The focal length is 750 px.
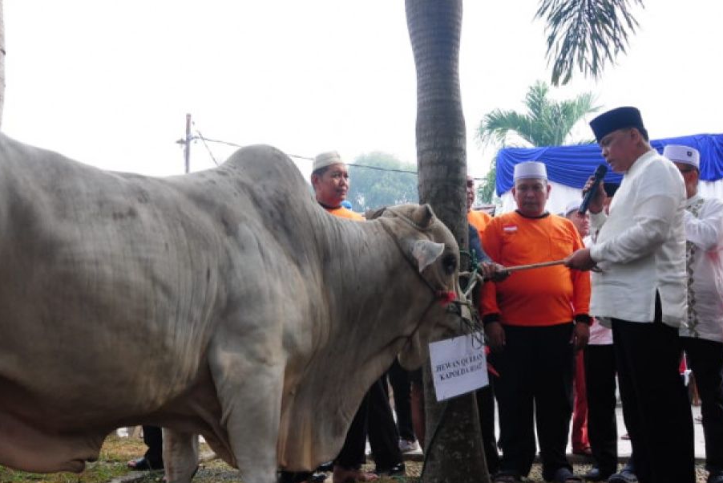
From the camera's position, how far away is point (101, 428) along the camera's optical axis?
9.81ft

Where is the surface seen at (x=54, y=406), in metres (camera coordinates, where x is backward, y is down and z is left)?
(-2.70, 0.60, 1.12)

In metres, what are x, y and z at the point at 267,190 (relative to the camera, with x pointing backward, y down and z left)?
(-3.60, -0.24, 0.45)

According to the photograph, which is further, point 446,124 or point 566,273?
point 566,273

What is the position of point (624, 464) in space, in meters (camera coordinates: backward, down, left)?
(-6.34, 1.86, -2.18)

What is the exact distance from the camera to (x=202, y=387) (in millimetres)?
3151

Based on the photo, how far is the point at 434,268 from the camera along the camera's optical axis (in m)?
4.09

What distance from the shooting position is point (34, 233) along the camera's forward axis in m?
2.55

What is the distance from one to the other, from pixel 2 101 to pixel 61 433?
15.1 ft

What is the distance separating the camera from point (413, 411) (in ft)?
21.0

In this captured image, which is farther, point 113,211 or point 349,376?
point 349,376

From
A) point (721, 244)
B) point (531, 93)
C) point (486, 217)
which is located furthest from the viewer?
point (531, 93)

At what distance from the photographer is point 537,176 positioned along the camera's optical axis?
18.0 feet

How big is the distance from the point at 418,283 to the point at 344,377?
65 centimetres

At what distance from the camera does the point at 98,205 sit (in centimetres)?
281

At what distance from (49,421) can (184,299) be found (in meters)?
0.68

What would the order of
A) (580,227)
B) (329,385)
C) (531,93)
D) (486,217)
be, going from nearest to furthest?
1. (329,385)
2. (486,217)
3. (580,227)
4. (531,93)

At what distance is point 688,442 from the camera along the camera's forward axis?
394 cm

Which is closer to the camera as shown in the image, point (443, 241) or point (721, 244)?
point (443, 241)

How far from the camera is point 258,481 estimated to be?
3.04 metres

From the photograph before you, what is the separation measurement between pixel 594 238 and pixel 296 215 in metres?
2.58

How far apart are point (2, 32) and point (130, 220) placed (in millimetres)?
4798

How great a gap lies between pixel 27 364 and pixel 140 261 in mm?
555
